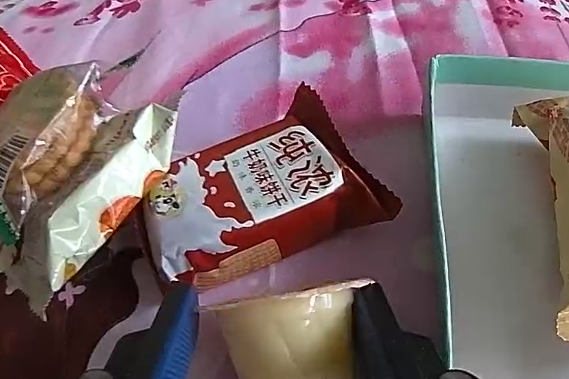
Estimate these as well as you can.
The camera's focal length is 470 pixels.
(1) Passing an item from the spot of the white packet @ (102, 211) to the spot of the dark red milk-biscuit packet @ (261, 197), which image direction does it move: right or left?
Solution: right
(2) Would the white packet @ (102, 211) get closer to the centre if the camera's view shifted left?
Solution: yes
